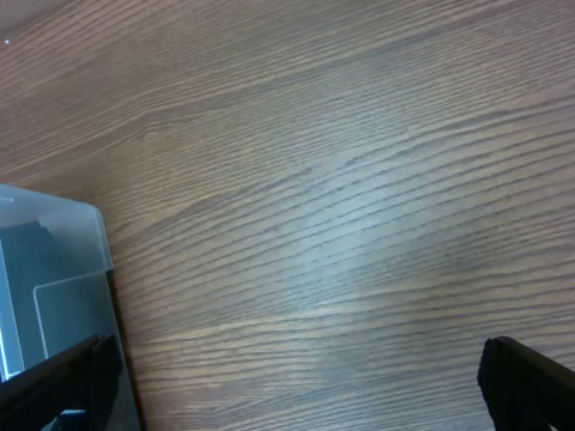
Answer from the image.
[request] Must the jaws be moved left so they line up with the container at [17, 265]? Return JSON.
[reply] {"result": true}
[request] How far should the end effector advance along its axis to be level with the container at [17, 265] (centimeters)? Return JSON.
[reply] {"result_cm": 16.7}
